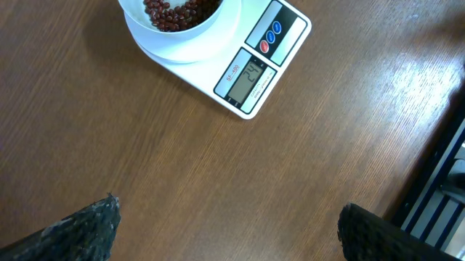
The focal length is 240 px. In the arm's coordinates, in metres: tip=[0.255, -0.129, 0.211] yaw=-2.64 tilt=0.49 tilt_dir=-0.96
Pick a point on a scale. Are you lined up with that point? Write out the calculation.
Scale: pixel (231, 61)
Where the gripper would land: (241, 160)
Offset right in the image ~ -0.013 m
Offset up in the image ~ 0.126 m
Image right, in the arm's axes = (cos(yaw), sin(yaw)) = (cos(-2.64), sin(-2.64)) = (-0.877, -0.481)
Image up, in the arm's axes = (-sin(yaw), cos(yaw)) = (0.481, -0.877)
Move = offset right * image right + offset up * image up = -0.013 * (-0.877, -0.481) + 0.126 * (0.481, -0.877) = (0.072, -0.104) m
New position = tip + move = (0.255, -0.129) + (0.072, -0.104) = (0.327, -0.233) m
Distance to move = sqrt(0.072**2 + (-0.104)**2) = 0.126 m
Lined up (within 0.02 m)? 0.126 >= 0.02, so no
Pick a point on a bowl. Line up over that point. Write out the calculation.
Bowl: pixel (136, 10)
Where the gripper would land: (241, 160)
Offset right in the image ~ -0.113 m
Offset up in the image ~ 0.167 m
Image right, in the arm's axes = (cos(yaw), sin(yaw)) = (cos(-2.64), sin(-2.64)) = (-0.877, -0.481)
Image up, in the arm's axes = (-sin(yaw), cos(yaw)) = (0.481, -0.877)
Move = offset right * image right + offset up * image up = -0.113 * (-0.877, -0.481) + 0.167 * (0.481, -0.877) = (0.179, -0.092) m
New position = tip + move = (0.255, -0.129) + (0.179, -0.092) = (0.434, -0.221) m
Distance to move = sqrt(0.179**2 + (-0.092)**2) = 0.201 m
Lined up already (within 0.02 m)? 0.201 >= 0.02, so no
